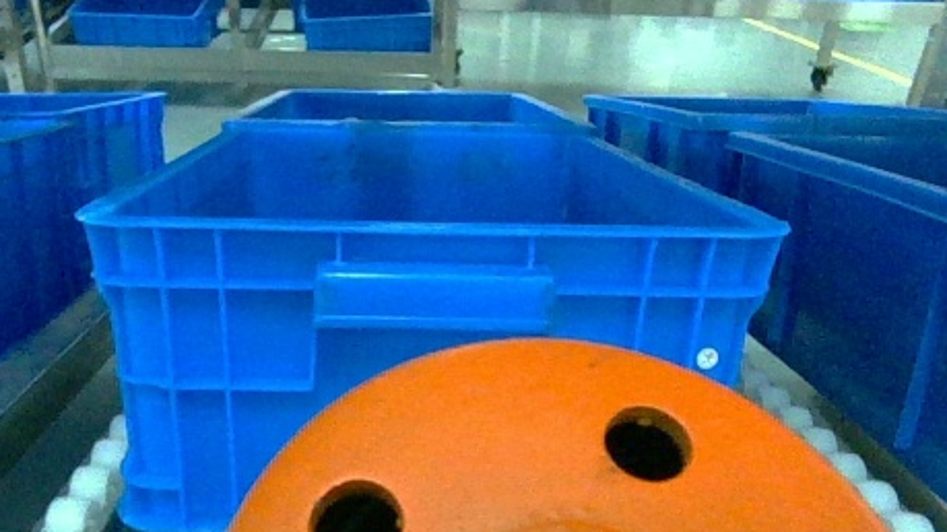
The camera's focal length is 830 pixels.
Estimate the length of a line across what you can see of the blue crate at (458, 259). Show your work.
Physical size ≈ 32.1 cm
Edge pixels: (117, 359), (702, 189)
Apparent size = √((702 - 117)² + (359 - 189)²) = 609 px
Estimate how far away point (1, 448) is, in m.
0.509
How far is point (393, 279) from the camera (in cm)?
35.2
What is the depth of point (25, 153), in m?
0.671
